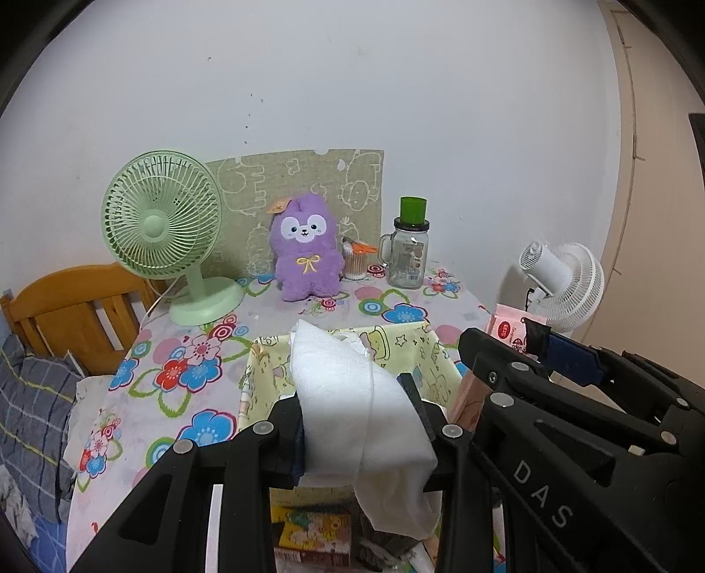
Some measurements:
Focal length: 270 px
> From the viewpoint of someone looking out from the camera, is the green fan on their left or right?
(A) right (B) left
B
> Pushing the green fan rightward: does that bring it nearer the image centre?
(A) yes (B) no
A
